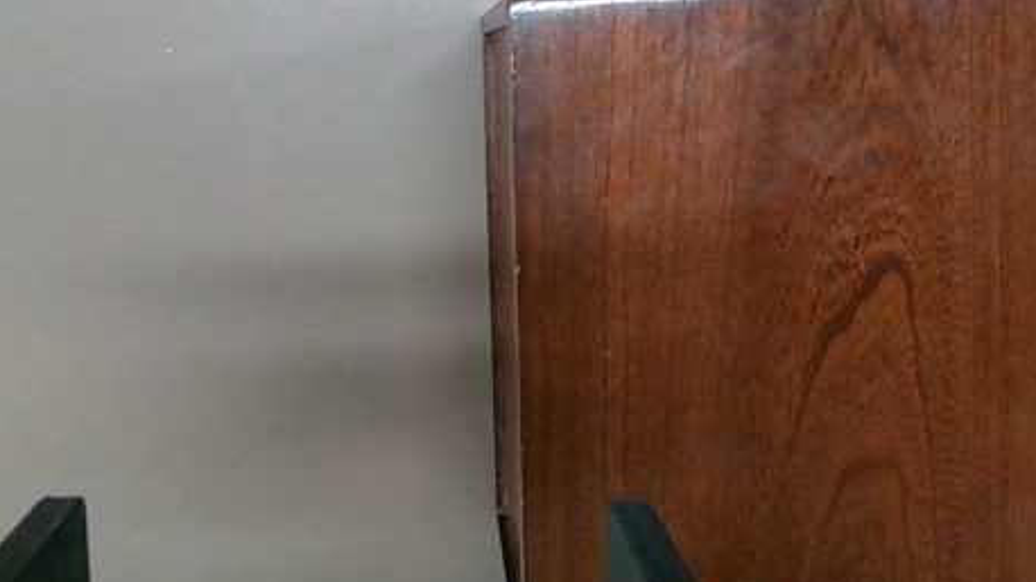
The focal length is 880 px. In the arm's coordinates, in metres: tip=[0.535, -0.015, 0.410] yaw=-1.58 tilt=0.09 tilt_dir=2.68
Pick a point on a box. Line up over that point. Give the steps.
Box: at (801, 338)
Spot straight below the gripper: (410, 176)
Gap right in the image ≈ 0.170 m
Gap up in the image ≈ -0.039 m
Image right, in the arm's axes = (cos(yaw), sin(yaw)) = (cos(-1.58), sin(-1.58)) = (-0.009, -1.000)
Image up, in the arm's axes = (-sin(yaw), cos(yaw)) = (1.000, -0.009)
Move = gap right × image right + gap up × image up = 0.170 × (-0.009, -1.000) + (-0.039) × (1.000, -0.009) = (-0.041, -0.170) m
Target = tip + move = (0.535, -0.015) + (-0.041, -0.170) = (0.494, -0.185) m
Length of the move = √((-0.041)² + (-0.170)²) = 0.175 m
Lined up to begin with (within 0.02 m)? 0.175 ≥ 0.02, so no
